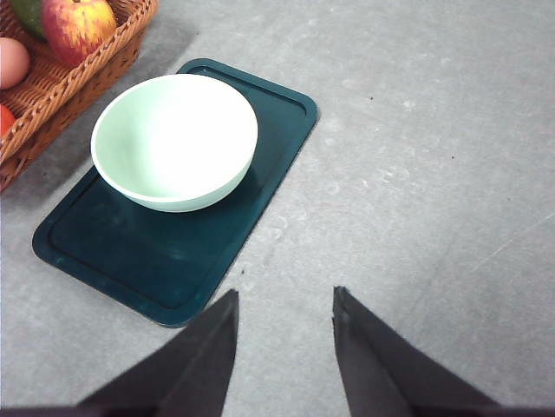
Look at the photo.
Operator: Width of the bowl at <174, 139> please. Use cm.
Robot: 13 cm
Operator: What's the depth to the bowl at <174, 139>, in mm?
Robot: 376 mm
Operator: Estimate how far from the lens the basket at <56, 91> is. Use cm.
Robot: 34 cm
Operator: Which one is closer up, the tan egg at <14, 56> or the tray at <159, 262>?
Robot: The tray
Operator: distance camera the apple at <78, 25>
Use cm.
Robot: 37 cm
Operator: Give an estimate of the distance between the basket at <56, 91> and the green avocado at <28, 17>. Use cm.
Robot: 14 cm
